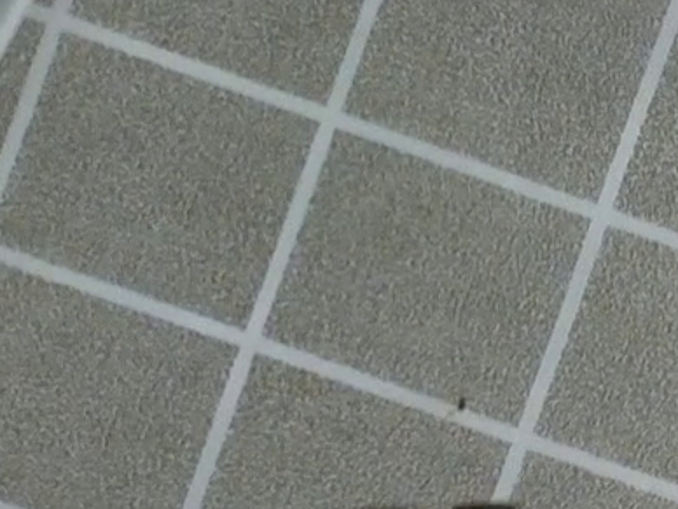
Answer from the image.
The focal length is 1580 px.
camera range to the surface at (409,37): 27.0 cm
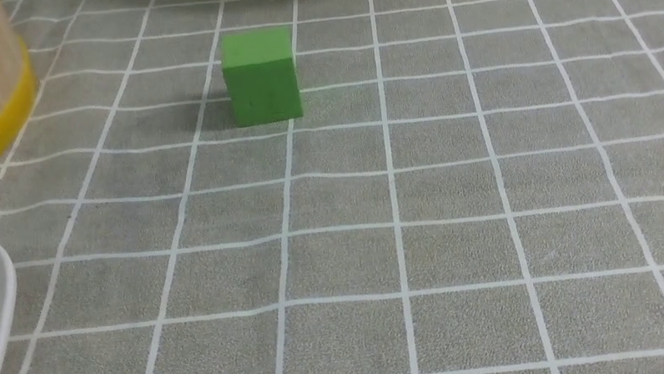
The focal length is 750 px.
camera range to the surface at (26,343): 30.6 cm
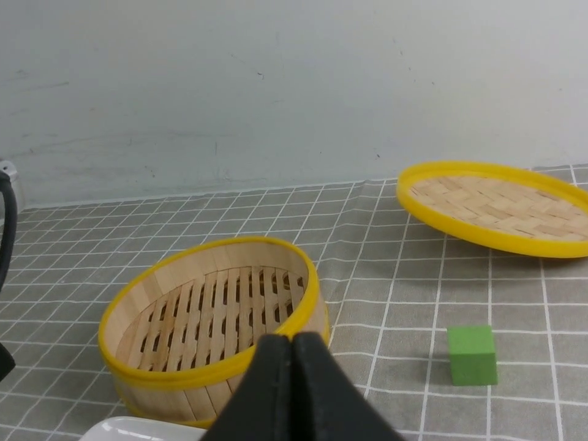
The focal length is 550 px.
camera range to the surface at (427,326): 55.3 cm
